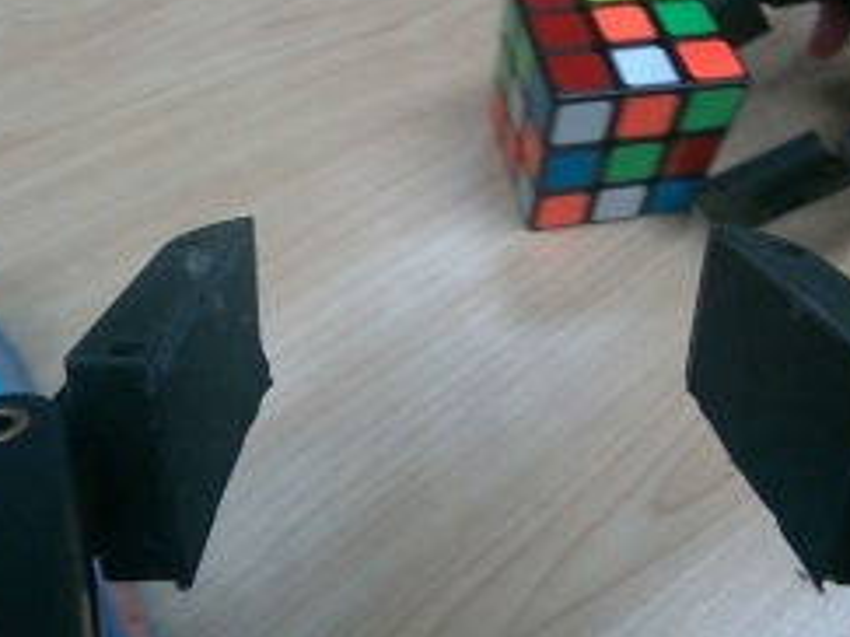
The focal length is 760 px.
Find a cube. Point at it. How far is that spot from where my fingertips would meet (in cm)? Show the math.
Where the fingertips would meet: pixel (473, 303), depth ≈ 11.4 cm
Cube: pixel (624, 75), depth ≈ 20.3 cm
Ahead = object depth − fingertip depth = 20.3 − 11.4 = 8.9 cm
Right of the fingertips ≈ 4.8 cm
Down from the fingertips ≈ -5.5 cm
Total distance = √(ahead² + right² + down²) = √(8.9² + 4.8² + (-5.5)²) = 11.5 cm
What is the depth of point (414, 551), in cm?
18.6
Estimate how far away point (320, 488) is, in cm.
19.5
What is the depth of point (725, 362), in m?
0.093
